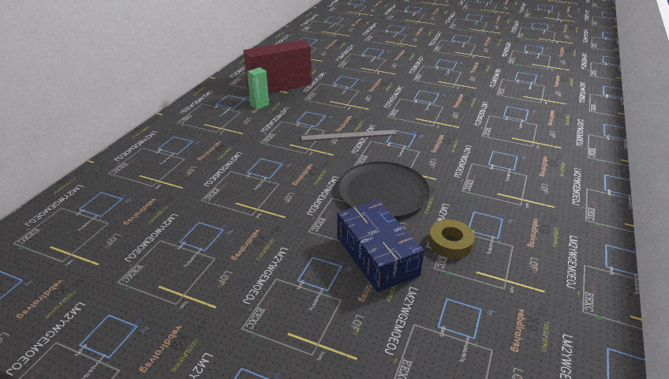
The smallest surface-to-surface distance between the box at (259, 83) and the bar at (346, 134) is 16 cm.
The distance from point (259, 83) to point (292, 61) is 11 cm.
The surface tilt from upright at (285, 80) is 0 deg.
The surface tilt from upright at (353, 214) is 90 deg.
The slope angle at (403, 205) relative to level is 0 deg.
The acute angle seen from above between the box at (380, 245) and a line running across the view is 64 deg.
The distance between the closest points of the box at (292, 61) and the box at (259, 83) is 3 cm.
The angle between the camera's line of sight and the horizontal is 37 deg.
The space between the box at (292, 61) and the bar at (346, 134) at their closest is 21 cm.
